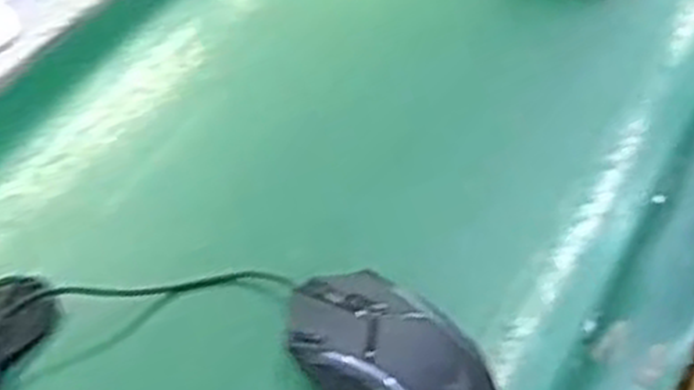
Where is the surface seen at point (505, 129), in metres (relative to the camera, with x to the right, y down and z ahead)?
(0.103, -0.042, 0.665)

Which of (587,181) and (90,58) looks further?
(90,58)

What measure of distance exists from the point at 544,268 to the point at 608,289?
38 mm

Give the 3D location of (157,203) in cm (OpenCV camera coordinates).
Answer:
(-10.7, 0.5, 60.5)

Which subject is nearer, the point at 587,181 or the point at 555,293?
the point at 555,293

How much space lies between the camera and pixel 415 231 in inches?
23.46

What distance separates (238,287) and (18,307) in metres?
0.11

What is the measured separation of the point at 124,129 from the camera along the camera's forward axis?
0.65 metres

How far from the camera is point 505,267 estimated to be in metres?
0.58

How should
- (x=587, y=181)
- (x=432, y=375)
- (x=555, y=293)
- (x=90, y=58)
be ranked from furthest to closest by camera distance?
(x=90, y=58), (x=587, y=181), (x=555, y=293), (x=432, y=375)

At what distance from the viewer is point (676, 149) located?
634 millimetres

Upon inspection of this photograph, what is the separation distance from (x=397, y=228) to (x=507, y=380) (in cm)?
11.8

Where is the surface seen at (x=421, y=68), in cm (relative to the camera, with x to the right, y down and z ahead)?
(5.1, -8.5, 69.9)

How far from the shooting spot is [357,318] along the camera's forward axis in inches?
19.83

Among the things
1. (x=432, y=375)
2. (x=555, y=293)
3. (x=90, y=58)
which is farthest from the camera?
(x=90, y=58)

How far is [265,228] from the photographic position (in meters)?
0.59

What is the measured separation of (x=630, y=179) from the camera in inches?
24.40

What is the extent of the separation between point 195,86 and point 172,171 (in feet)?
0.26

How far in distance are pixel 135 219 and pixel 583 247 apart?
25.4cm

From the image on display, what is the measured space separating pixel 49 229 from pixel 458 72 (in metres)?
0.28

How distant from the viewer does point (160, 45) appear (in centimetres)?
70.5

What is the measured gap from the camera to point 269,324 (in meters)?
0.54
